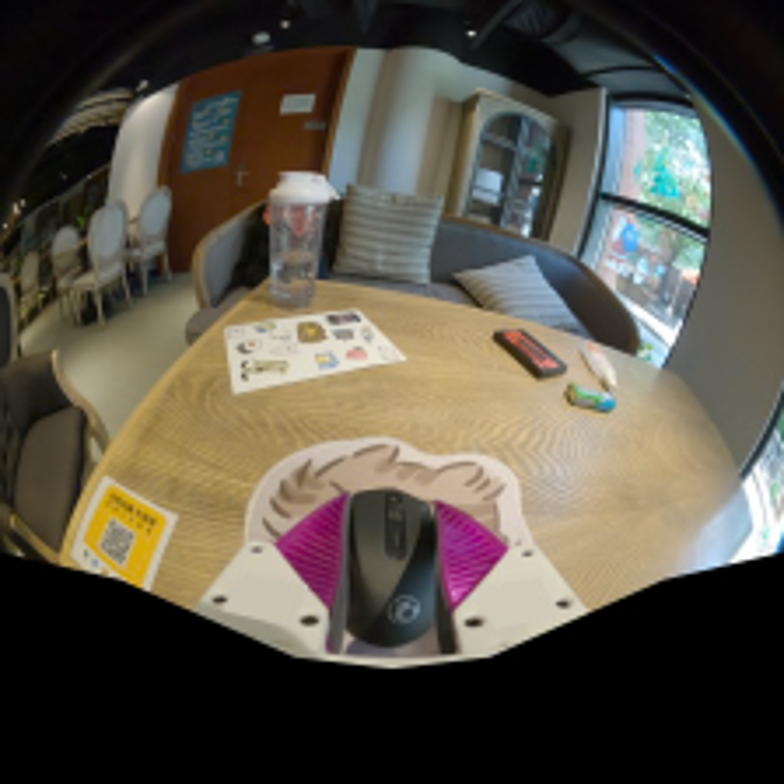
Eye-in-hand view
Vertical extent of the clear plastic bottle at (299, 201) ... 208 millimeters
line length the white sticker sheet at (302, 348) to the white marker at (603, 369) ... 513 millimeters
